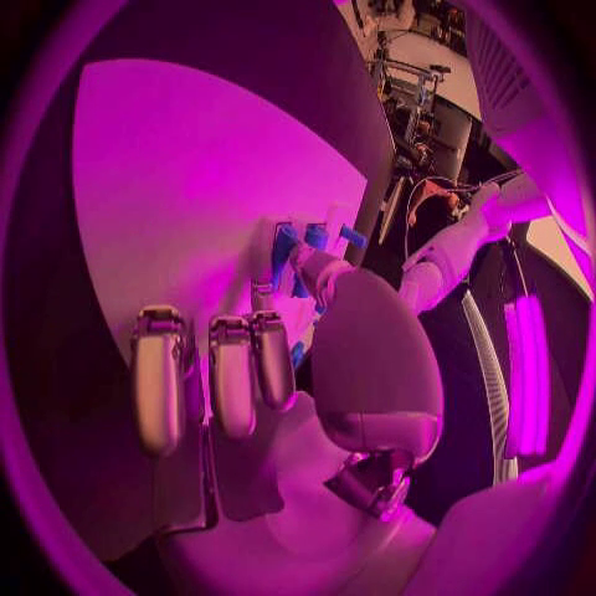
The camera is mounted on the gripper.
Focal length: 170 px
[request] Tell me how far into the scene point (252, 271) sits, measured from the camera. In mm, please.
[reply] 134
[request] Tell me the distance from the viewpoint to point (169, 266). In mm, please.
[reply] 75
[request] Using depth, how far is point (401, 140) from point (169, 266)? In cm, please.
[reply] 68.2
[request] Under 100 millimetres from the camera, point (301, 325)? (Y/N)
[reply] N.
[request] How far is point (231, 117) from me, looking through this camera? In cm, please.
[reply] 6.4
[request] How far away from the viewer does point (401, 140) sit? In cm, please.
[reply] 40.1
